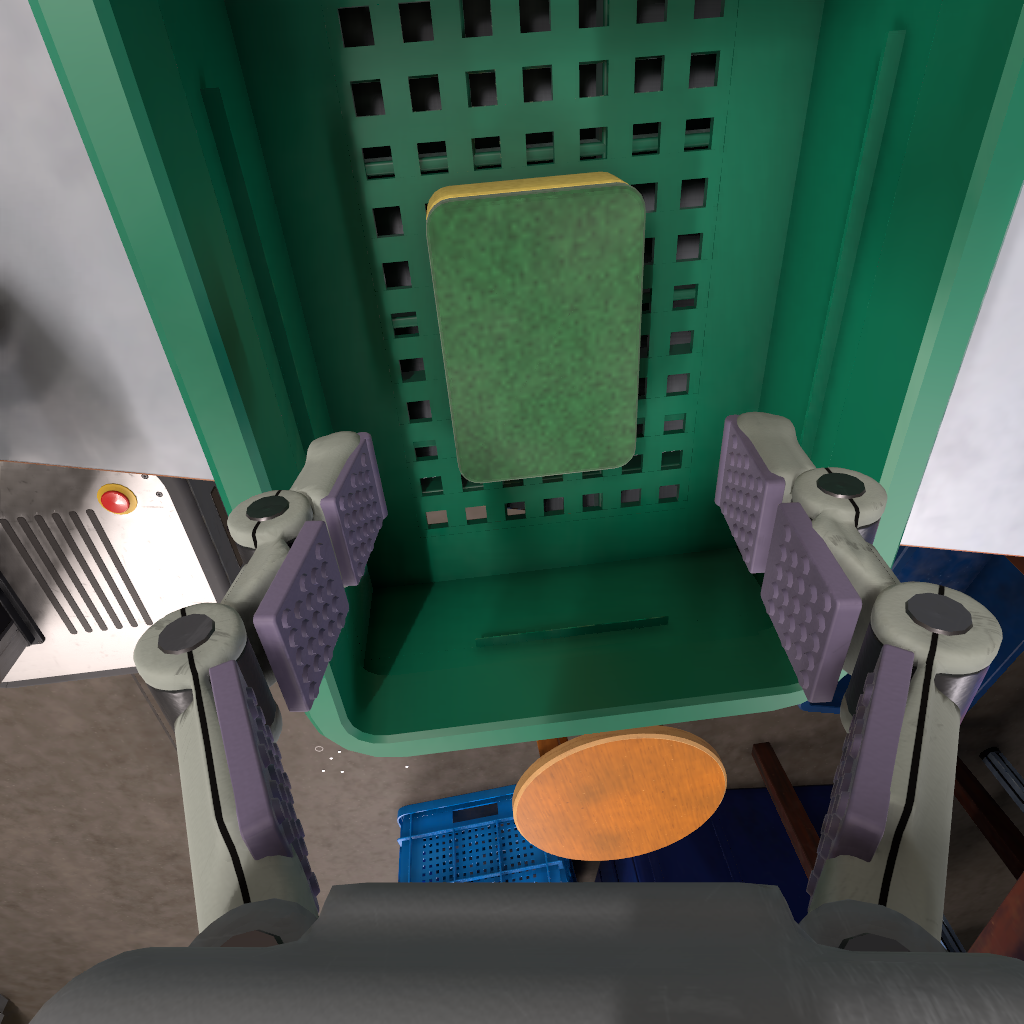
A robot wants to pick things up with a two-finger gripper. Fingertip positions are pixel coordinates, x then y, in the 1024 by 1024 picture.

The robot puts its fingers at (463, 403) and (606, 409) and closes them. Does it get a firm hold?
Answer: No

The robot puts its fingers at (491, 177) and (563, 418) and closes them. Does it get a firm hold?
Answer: No

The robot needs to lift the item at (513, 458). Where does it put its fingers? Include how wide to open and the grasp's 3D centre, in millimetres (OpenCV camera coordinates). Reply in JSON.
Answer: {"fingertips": [[410, 340], [654, 314]], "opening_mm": 87, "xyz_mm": [8, -66, 231]}

